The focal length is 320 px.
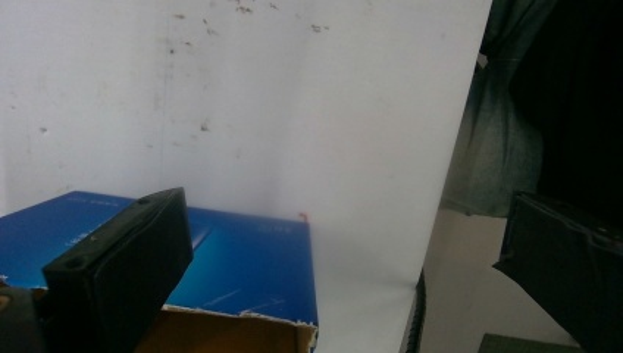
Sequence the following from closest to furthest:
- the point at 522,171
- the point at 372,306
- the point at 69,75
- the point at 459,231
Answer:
the point at 69,75 < the point at 372,306 < the point at 522,171 < the point at 459,231

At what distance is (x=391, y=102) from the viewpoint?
0.321m

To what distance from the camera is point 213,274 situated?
0.221 metres

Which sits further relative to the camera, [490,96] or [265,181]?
[490,96]

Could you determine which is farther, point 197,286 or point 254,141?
point 254,141

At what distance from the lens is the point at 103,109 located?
308 millimetres

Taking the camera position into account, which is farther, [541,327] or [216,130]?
[541,327]

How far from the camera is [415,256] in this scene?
365 millimetres

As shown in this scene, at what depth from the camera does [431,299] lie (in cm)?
117.7

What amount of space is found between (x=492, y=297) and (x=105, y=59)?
4.514 ft

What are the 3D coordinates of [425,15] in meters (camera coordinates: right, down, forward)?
(0.108, -0.154, 0.303)

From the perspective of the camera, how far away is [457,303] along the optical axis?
1.192 metres

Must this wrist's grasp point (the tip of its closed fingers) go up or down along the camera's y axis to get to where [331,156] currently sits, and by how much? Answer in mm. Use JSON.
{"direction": "up", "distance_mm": 28}

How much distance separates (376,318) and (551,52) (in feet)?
1.295

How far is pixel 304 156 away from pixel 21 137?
27.9cm

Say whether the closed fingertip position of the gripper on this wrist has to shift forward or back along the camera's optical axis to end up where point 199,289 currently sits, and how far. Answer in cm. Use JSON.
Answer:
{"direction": "forward", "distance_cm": 8.8}

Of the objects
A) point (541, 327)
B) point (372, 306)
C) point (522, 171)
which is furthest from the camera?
point (541, 327)

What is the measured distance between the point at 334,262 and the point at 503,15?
0.403 metres

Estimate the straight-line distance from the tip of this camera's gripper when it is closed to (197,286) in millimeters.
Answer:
138

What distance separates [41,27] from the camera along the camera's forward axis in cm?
28.8

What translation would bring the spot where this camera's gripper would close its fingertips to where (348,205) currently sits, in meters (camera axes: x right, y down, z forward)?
(0.030, 0.023, 0.232)

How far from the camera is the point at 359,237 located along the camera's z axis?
1.167ft

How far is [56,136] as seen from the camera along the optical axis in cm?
31.2

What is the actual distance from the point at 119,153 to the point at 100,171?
2.8 cm

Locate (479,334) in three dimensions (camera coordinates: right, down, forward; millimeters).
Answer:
(655, 616, 1236)

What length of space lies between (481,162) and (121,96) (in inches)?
18.05

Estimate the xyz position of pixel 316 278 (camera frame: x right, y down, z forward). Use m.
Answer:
(0.005, 0.117, 0.365)
